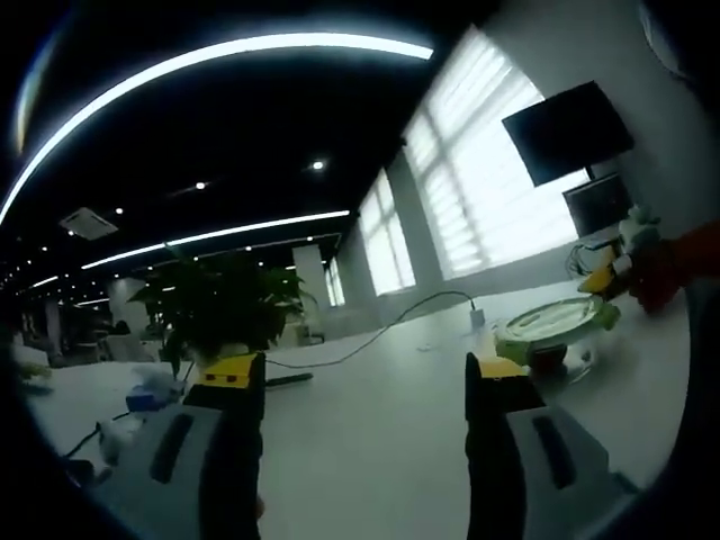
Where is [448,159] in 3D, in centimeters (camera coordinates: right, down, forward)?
(76.7, -93.8, 202.7)

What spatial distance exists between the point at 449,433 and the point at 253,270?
0.413m

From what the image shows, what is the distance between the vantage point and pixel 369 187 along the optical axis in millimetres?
3977

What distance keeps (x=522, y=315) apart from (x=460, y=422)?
192 mm

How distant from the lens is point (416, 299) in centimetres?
297.7

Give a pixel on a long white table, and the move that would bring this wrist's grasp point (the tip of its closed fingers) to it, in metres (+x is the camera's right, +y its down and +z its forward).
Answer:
(383, 428), offset (0.022, 0.155, 0.110)

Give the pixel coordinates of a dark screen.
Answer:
(568, 129)

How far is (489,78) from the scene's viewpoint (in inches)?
49.78

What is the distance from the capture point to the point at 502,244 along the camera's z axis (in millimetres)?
1602

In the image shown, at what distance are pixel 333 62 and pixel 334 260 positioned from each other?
5062mm

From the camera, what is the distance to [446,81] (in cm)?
172.4

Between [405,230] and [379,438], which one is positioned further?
[405,230]

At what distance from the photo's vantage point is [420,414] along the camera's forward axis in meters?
0.247

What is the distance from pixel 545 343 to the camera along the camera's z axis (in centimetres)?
18.4

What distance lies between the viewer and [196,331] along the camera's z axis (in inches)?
12.08

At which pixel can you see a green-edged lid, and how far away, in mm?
(557, 315), 233 mm

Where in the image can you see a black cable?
(372, 339)

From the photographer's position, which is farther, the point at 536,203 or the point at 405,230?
the point at 405,230

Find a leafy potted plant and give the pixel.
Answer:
[219, 304]

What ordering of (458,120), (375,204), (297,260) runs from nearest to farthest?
(458,120), (375,204), (297,260)

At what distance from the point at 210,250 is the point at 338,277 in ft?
10.882

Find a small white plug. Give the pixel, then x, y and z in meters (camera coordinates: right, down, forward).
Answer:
[477,318], at (0.327, 0.181, 0.637)

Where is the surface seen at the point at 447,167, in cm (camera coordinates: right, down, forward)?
(76.2, -86.9, 206.5)
